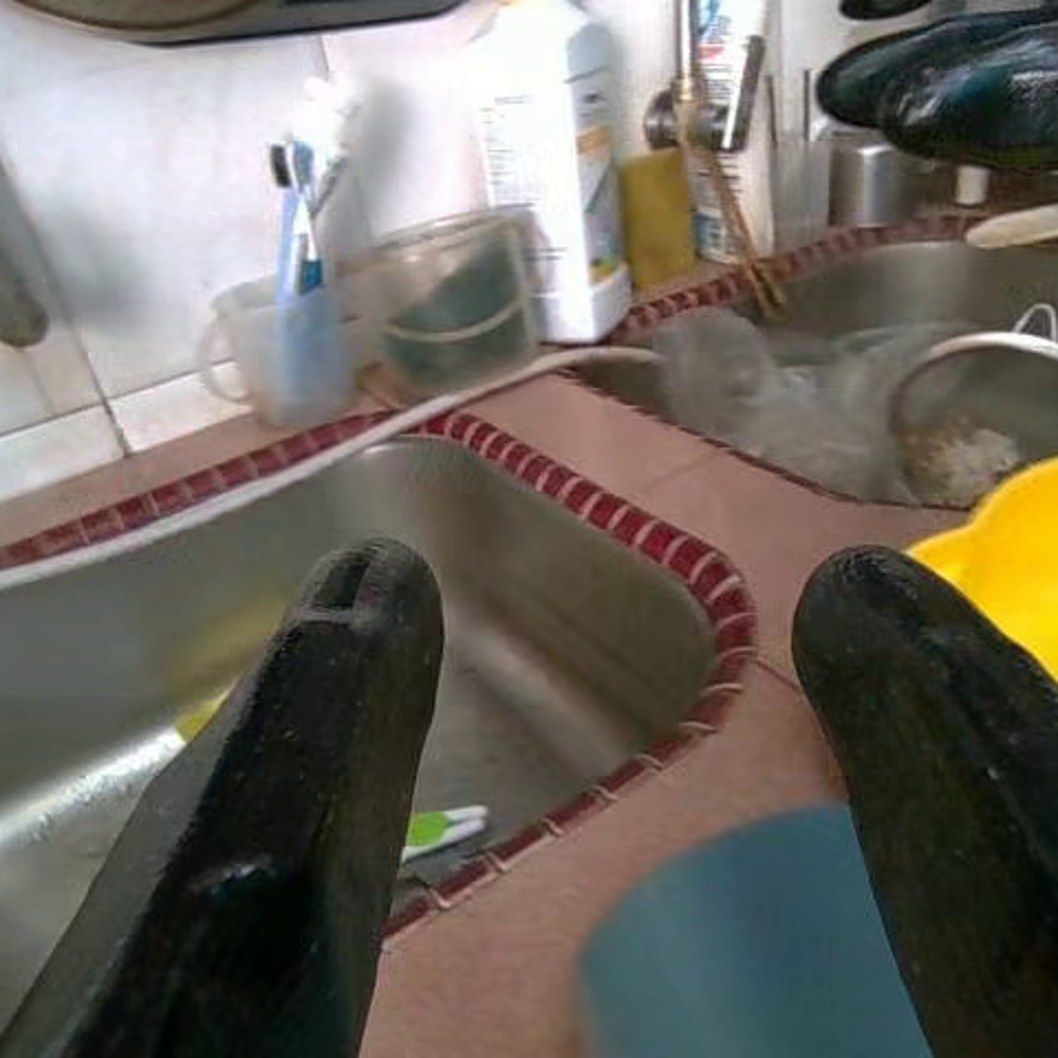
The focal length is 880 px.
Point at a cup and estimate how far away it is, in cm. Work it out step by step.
Pixel: (289, 353)
Opposite edges: (276, 283), (276, 426)
Span in the image = 426 - 283 = 143 px
Physical span ~ 8.6 cm
Distance from the camera = focal length * physical span / span in the image = 880 * 8.6 / 143 = 52.9 cm
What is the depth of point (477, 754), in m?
0.50
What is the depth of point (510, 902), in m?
0.24
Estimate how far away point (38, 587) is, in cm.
45.6
